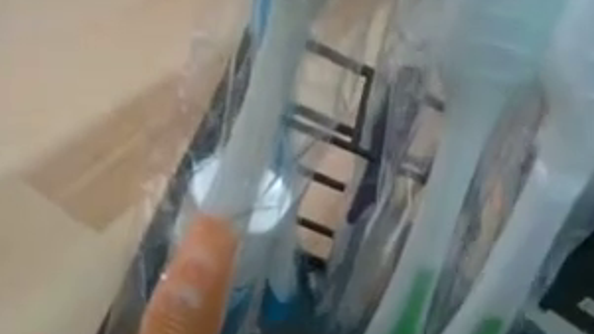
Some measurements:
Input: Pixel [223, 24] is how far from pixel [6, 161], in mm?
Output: around 165 millimeters
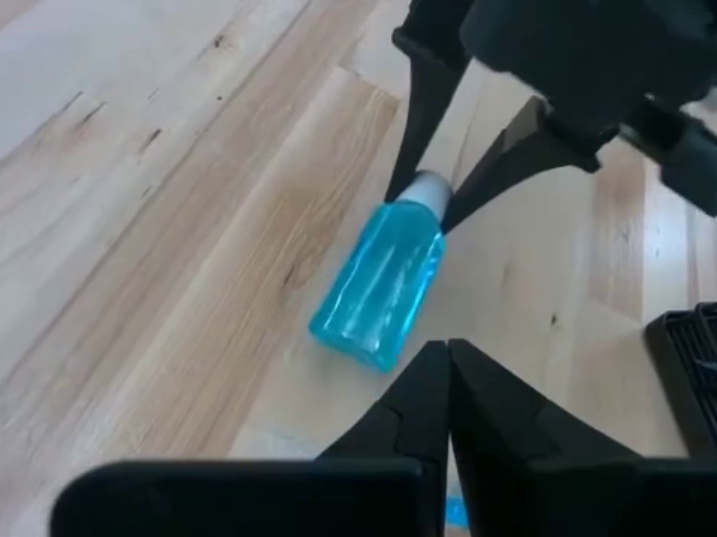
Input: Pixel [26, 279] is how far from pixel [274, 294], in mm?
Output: around 89 millimeters
